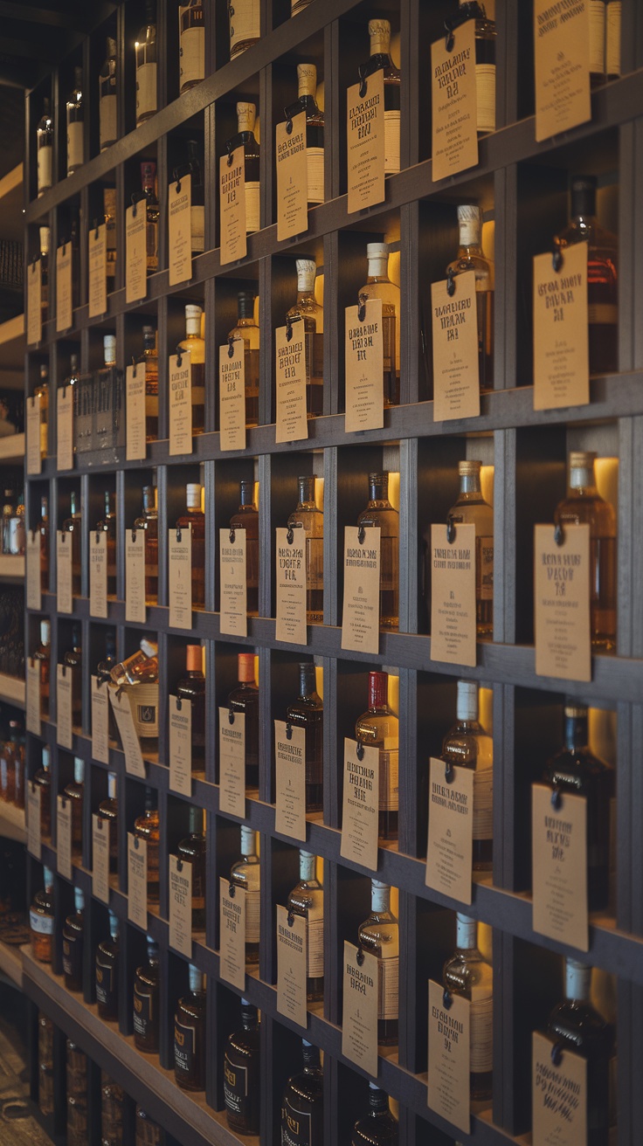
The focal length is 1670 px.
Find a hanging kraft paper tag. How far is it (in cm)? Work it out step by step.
Pixel: (561, 330)
Opposite edges: (558, 408), (566, 246)
Size in pixels = √((566 − 558)² + (408 − 246)²) = 162 px
Real size ≈ 20.9 cm
Depth = focal length × real size / size in pixels = 1670 × 20.9 / 162 = 215.5 cm
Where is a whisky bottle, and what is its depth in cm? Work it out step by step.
Pixel: (594, 790)
Opposite edges: (569, 697), (605, 906)
Size in pixels = √((605 − 569)² + (906 − 697)²) = 212 px
Real size ≈ 27.7 cm
Depth = focal length × real size / size in pixels = 1670 × 27.7 / 212 = 218.2 cm
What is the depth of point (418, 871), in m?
2.47
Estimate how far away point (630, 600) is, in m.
2.08
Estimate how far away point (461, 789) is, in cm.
236.4
